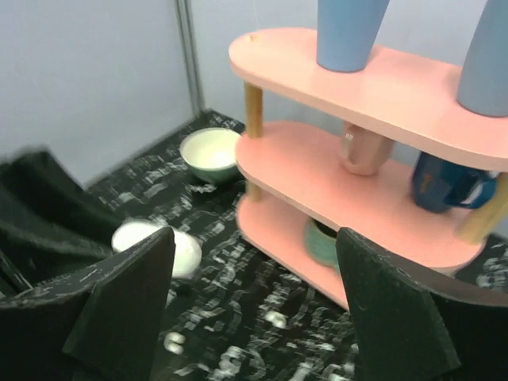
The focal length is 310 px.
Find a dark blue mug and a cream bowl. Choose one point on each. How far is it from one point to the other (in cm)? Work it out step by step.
Dark blue mug: at (443, 184), depth: about 37.7 cm
Cream bowl: at (207, 150), depth: about 77.6 cm
Offset in the image plane: about 36.4 cm
Depth offset = 77.6 - 37.7 = 39.9 cm
Total distance = sqrt(offset in the image plane^2 + depth offset^2) = sqrt(36.4^2 + 39.9^2) = 54.0 cm
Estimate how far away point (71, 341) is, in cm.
6.7
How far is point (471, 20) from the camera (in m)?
0.47
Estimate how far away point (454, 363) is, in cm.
6.3
